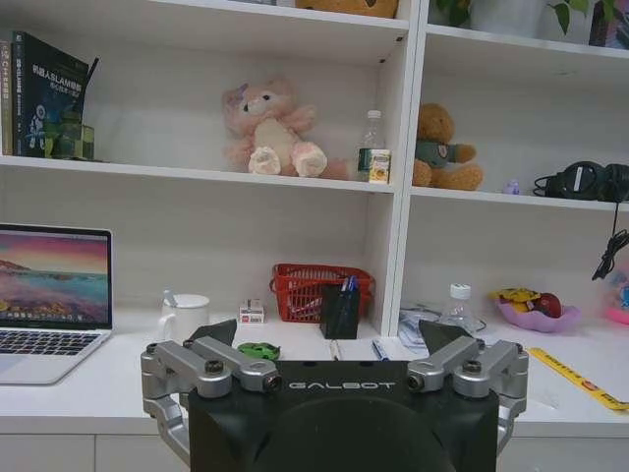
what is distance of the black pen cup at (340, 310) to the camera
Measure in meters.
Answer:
0.840 meters
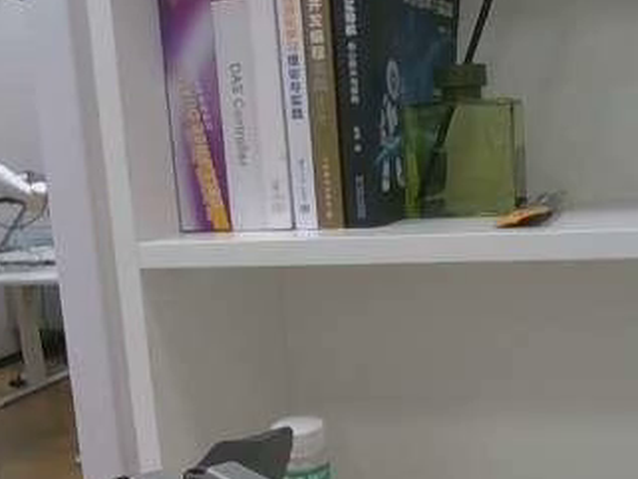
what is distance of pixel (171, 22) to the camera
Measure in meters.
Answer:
0.610 meters
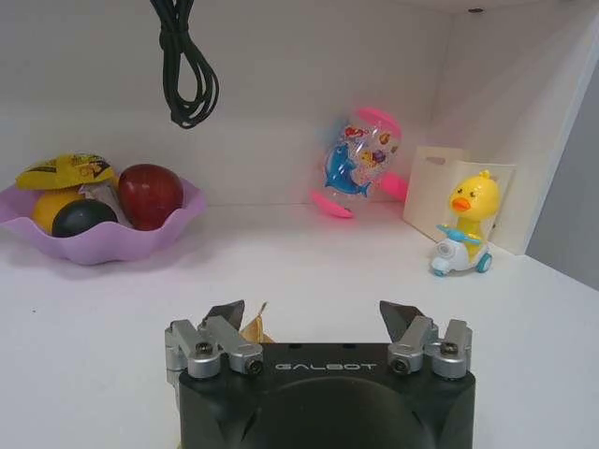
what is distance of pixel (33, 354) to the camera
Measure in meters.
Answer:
0.262 meters
